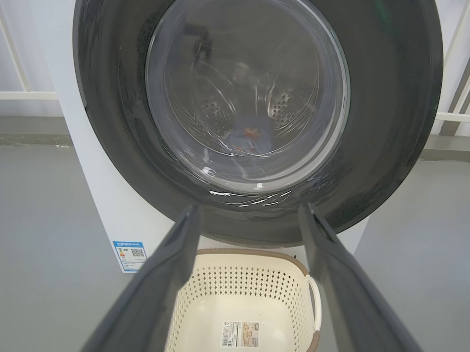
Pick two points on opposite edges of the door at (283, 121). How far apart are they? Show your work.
Physical size ≈ 43.1 cm
Opposite edges: (90, 121), (434, 121)
Size in pixels = 434 − 90 = 344 px
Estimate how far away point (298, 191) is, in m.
0.388
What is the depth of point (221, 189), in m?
0.417
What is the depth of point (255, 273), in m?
0.522
